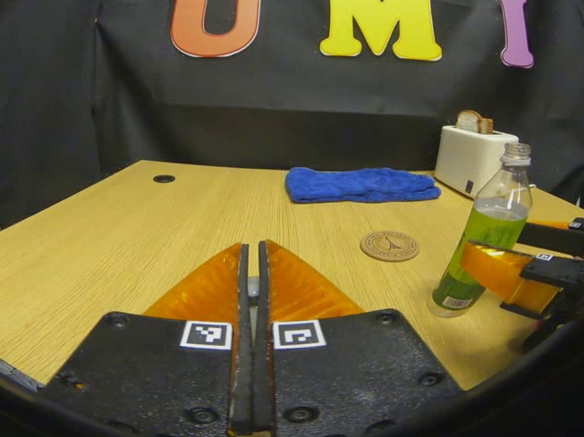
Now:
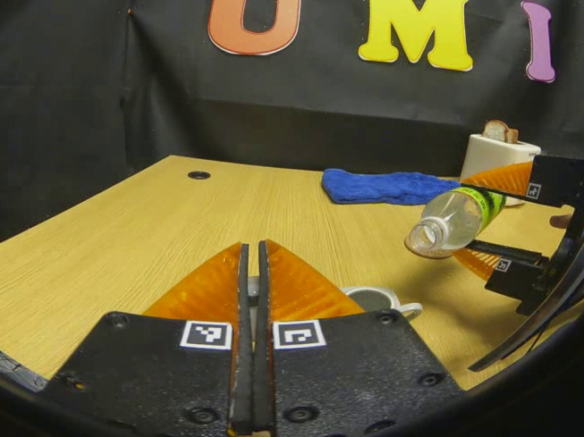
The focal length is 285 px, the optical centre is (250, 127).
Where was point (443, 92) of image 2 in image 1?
[411, 83]
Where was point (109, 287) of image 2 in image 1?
[61, 284]
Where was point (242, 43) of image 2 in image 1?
[204, 45]
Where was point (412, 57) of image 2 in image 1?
[376, 49]
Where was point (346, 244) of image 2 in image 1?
[298, 244]
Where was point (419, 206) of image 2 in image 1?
[385, 204]
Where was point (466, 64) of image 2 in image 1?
[434, 54]
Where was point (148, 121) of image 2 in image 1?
[119, 127]
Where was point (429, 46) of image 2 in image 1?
[394, 37]
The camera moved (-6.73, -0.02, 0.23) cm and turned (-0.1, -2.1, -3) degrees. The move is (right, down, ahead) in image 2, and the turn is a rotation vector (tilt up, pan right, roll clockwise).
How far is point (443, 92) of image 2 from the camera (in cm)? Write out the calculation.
Match in image 1: (411, 83)
Lens distortion: too large to triangulate
Estimated depth ≈ 63.6 cm
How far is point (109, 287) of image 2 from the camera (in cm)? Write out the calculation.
Match in image 1: (61, 284)
Lens distortion: too large to triangulate
Estimated depth ≈ 22.6 cm
